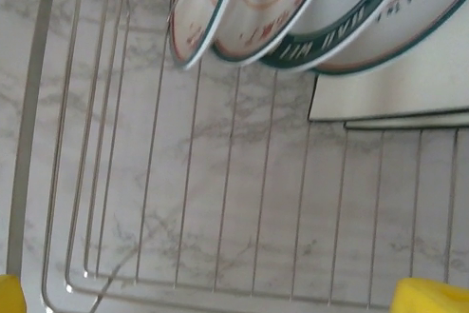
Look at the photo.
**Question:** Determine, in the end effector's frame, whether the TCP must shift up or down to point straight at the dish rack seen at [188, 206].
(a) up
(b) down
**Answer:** b

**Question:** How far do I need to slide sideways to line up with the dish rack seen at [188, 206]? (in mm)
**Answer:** left by 17 mm

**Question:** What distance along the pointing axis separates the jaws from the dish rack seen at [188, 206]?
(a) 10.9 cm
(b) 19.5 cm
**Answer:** b

